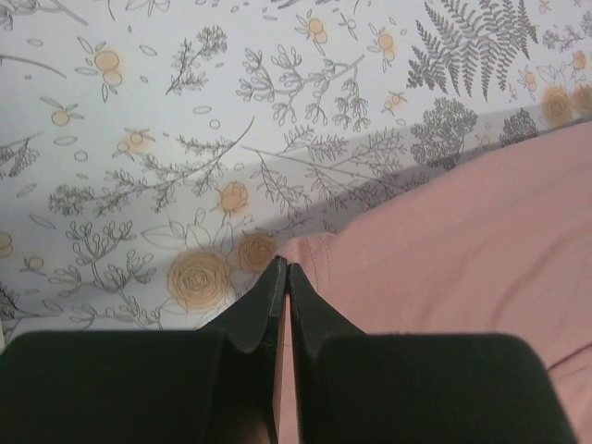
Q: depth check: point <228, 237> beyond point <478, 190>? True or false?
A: false
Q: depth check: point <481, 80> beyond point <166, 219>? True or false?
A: true
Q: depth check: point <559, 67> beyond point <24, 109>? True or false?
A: true
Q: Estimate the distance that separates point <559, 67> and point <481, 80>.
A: 10.0 cm
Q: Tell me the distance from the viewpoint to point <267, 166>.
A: 24.2 cm
